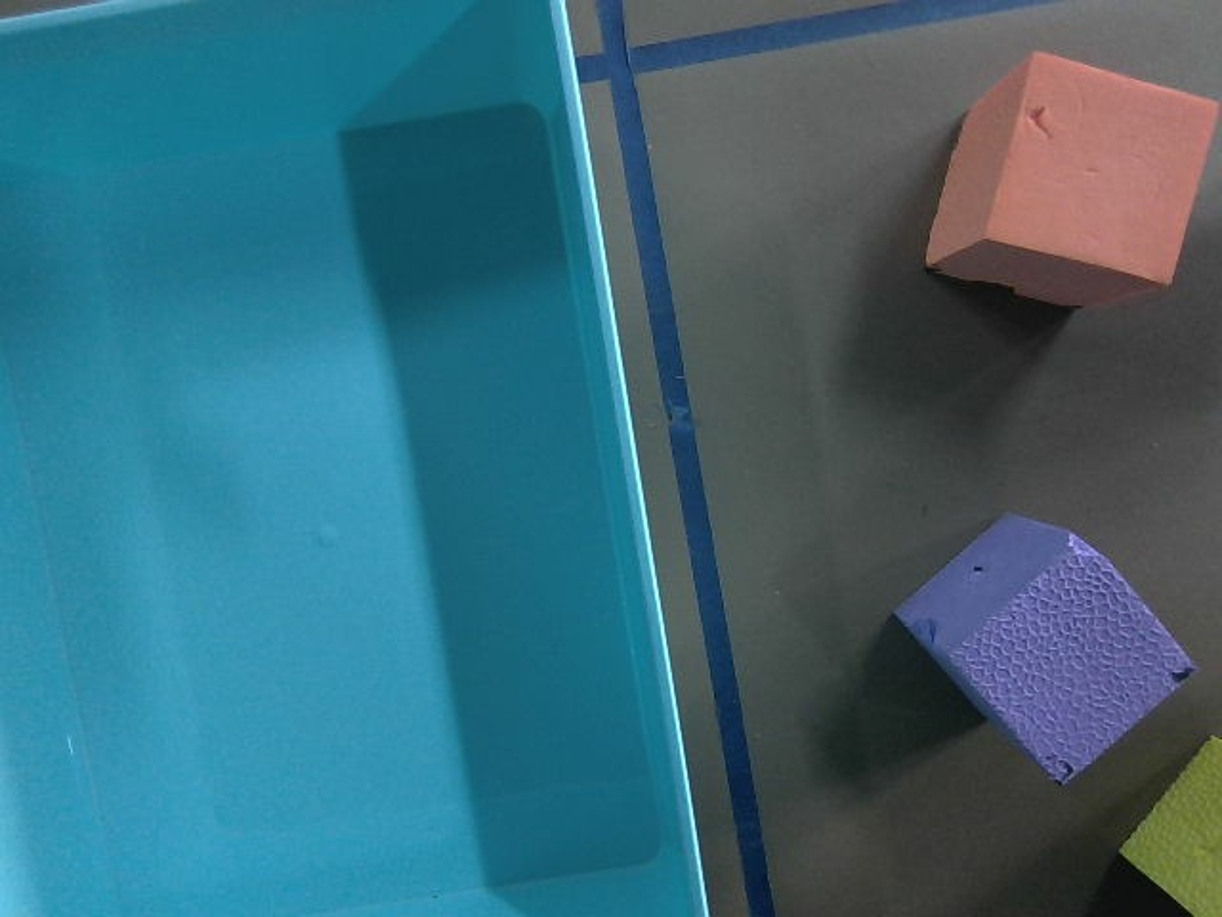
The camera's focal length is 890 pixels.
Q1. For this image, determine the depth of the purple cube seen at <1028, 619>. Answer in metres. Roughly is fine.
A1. Around 0.29 metres.

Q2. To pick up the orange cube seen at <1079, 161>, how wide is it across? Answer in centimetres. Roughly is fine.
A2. Around 8 centimetres.

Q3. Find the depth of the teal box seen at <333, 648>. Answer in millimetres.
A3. Around 348 millimetres.

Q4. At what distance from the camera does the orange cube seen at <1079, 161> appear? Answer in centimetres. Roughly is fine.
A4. Around 28 centimetres.

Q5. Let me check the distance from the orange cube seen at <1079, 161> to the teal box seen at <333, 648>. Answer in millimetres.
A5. Around 315 millimetres.

